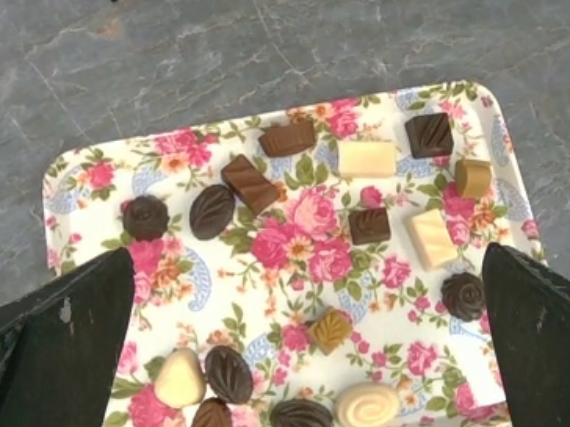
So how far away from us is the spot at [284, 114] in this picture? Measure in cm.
39.6
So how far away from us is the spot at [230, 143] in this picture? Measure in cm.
40.3
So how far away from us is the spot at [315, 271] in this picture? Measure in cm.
38.2
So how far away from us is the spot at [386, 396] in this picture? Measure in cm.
35.5
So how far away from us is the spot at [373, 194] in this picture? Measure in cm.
39.2
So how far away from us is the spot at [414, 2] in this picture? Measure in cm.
42.8
